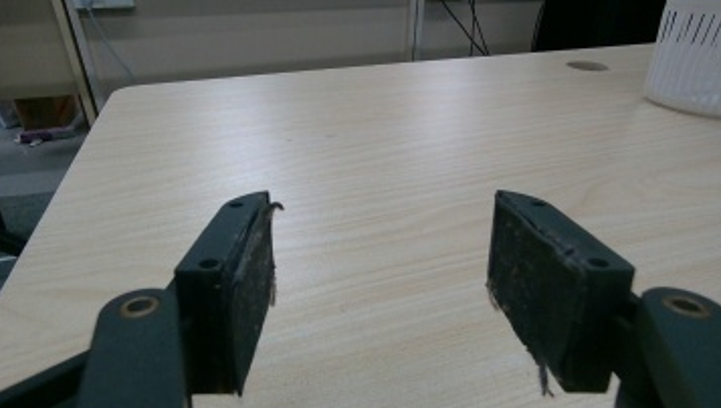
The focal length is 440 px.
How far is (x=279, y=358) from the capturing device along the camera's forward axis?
6.57 inches

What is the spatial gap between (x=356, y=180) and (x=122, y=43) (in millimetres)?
1431

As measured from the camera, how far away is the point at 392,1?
1582mm

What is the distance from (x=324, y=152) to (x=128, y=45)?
1.38 m

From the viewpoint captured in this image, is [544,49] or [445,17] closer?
[544,49]

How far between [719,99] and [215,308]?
472 millimetres

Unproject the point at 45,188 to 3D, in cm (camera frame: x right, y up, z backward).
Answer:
(-110.4, 5.3, -148.9)

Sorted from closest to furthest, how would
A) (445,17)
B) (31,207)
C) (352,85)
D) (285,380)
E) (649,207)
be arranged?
(285,380) < (649,207) < (352,85) < (31,207) < (445,17)

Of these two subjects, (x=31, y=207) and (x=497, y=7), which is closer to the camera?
(x=31, y=207)

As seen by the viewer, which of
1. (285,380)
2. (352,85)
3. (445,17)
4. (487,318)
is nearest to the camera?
(285,380)

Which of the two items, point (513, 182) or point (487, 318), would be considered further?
point (513, 182)

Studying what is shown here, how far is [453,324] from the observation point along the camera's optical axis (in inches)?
7.26

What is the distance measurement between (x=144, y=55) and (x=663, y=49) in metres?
1.46

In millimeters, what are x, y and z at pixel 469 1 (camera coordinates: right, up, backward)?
(413, 771, -1650)

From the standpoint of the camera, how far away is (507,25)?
174.9 cm

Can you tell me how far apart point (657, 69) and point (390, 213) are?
0.34 metres

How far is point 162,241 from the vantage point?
0.23m

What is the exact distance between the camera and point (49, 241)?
22.3 cm

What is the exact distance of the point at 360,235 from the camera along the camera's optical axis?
235 millimetres

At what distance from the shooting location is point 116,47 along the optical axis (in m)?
1.38

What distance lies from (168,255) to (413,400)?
13.7 cm

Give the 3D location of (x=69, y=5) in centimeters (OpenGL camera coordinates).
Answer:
(-88.1, 60.3, -127.4)

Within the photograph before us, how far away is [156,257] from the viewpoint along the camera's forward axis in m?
0.21
